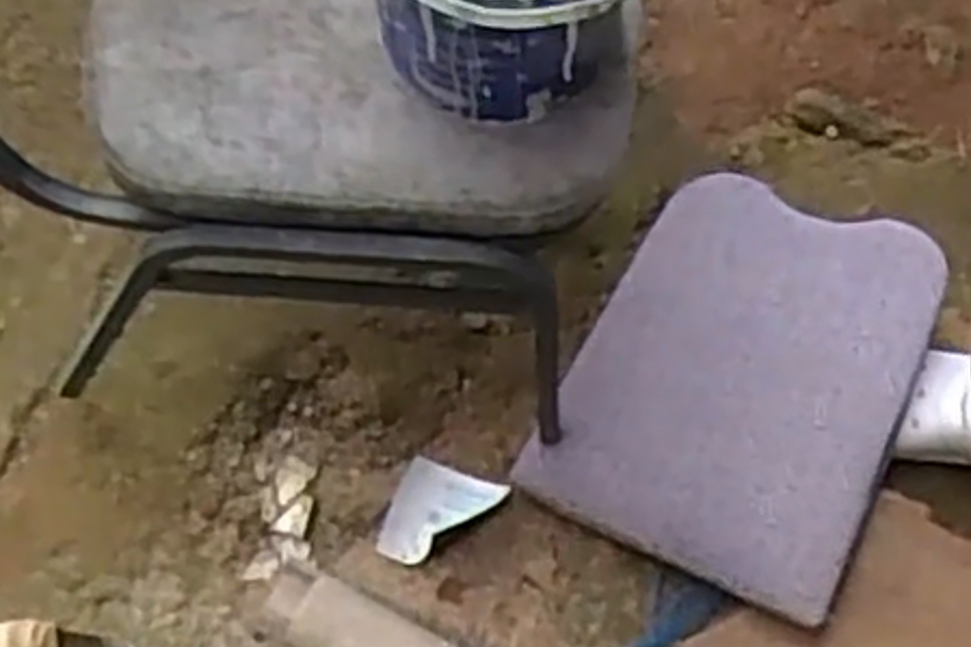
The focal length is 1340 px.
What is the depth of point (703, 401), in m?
1.248
